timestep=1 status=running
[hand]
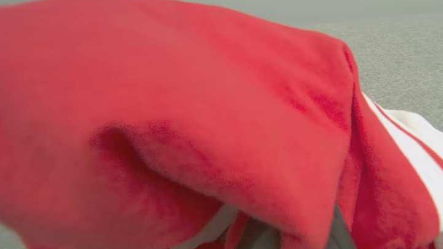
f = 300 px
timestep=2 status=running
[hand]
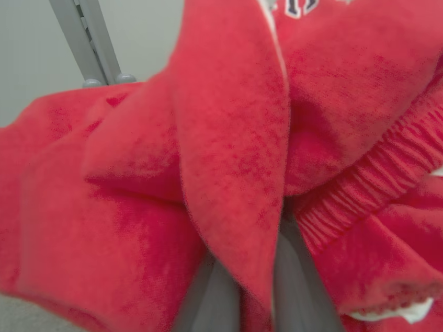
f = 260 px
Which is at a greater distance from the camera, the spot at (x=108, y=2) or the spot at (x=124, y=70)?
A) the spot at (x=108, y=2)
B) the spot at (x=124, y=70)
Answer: B
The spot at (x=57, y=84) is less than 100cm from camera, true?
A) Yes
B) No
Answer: A
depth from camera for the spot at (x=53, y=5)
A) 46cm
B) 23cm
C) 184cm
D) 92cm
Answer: A
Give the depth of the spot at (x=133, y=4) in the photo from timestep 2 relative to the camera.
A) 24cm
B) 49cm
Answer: B
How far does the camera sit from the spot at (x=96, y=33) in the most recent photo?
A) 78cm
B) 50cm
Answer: B
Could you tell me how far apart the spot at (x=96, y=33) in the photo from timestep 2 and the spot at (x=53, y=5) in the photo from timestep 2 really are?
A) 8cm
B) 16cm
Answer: A
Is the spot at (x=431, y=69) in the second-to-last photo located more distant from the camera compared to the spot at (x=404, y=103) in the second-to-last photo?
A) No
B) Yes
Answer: B
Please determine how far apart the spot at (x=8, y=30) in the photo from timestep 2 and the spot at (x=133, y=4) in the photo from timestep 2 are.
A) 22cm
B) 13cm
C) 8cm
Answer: A
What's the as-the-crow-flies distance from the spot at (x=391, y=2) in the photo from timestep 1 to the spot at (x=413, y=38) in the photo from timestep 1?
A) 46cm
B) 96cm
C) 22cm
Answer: A
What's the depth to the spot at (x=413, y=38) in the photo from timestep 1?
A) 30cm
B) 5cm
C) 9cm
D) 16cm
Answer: A
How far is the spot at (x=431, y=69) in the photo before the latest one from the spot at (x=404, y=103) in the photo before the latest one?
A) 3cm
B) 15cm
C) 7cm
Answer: C
